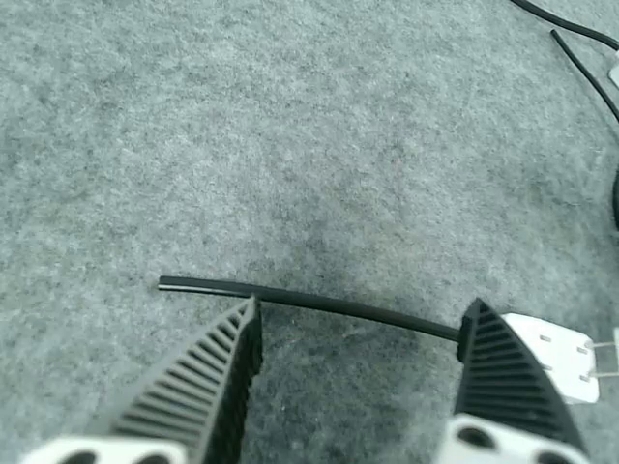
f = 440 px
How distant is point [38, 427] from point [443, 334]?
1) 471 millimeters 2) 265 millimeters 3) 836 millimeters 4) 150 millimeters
4)
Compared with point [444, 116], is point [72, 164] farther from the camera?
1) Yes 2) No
2)
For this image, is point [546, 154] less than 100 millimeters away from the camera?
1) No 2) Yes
1)
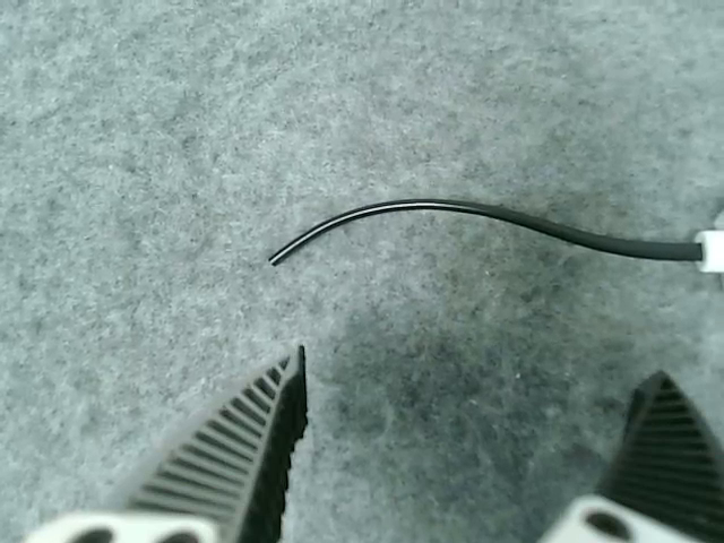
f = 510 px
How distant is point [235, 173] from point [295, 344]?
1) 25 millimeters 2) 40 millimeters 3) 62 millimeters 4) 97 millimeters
3)
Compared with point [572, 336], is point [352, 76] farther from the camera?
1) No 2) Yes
2)
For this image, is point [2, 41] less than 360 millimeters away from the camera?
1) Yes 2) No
1)
